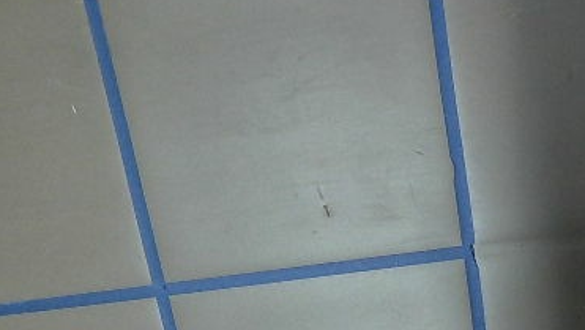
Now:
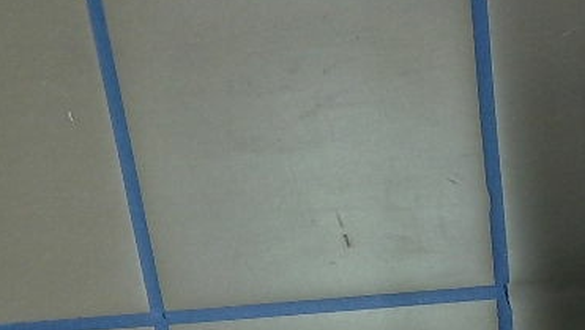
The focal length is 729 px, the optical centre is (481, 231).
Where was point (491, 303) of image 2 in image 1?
[459, 263]
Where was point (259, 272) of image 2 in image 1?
[249, 243]
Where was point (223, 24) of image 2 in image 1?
[207, 20]
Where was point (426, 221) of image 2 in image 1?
[397, 190]
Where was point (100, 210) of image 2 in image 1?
[103, 193]
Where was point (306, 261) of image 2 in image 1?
[291, 231]
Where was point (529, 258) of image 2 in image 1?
[491, 219]
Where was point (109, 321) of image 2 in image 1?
[115, 294]
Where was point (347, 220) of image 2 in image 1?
[326, 192]
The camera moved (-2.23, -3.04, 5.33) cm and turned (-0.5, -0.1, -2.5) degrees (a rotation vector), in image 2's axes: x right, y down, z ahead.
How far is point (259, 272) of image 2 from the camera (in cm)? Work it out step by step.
Same point in image 1: (249, 243)
Lens distortion: small
Corrected for the turn = (249, 243) rotated by (0.5, 0.1, 2.5) degrees = (250, 227)
Disparity in y = 227 - 272 = -45 px
Pixels from centre = 227 - 231 = -4 px
Depth = (focal length * move down - pixels from centre * move ahead) / disparity = (729 * (-3.04) - (-4) * 5.33) / (-45) = (-2216.16 - (-21.32)) / (-45) = -2194.84 / (-45) = 48.8 cm
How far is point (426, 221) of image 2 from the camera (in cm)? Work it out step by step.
Same point in image 1: (397, 190)
Lens distortion: small
Corrected for the turn = (397, 190) rotated by (0.5, 0.1, 2.5) degrees = (400, 180)
Disparity in y = 180 - 221 = -41 px
Pixels from centre = 180 - 231 = -51 px
Depth = (focal length * move down - pixels from centre * move ahead) / disparity = (729 * (-3.04) - (-51) * 5.33) / (-41) = (-2216.16 - (-271.83)) / (-41) = -1944.33 / (-41) = 47.4 cm
